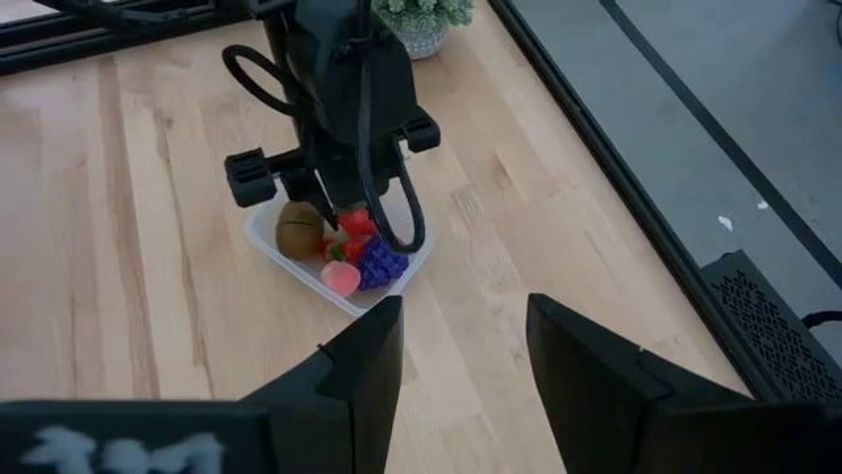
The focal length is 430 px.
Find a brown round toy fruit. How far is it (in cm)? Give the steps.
Location: (299, 229)
Opposite edges: (276, 231), (322, 231)
Span in the image = 322 - 276 = 46 px
Physical span ≈ 4.6 cm
Distance = focal length · physical span / span in the image = 430 · 4.6 / 46 = 43.0 cm
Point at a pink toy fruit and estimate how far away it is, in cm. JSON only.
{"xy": [340, 274], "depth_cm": 40.8}
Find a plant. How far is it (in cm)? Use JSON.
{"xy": [413, 19], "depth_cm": 50.1}
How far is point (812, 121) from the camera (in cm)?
169.0
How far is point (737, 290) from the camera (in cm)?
76.6
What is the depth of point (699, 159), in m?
1.592
